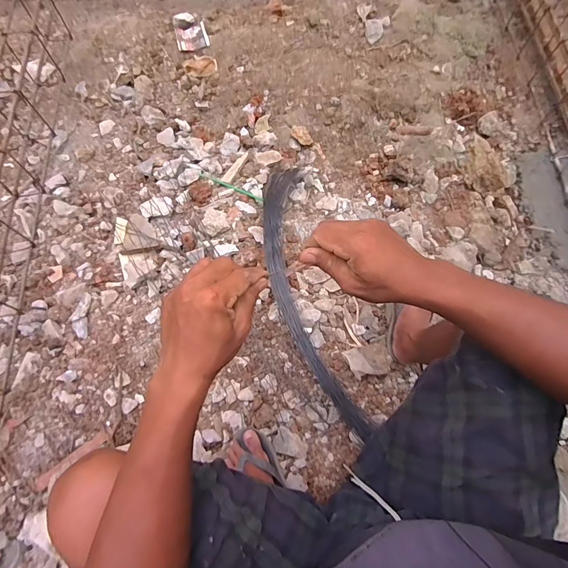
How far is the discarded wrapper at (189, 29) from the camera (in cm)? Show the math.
Edge pixels: (186, 12), (194, 51)
True size ≈ 13.9 cm
Size in the image = √((194 - 186)² + (51 - 12)²) = 40 px
Focal length ≈ 350 px
Depth = focal length · true size / size in the image = 350 · 13.9 / 40 = 121.6 cm
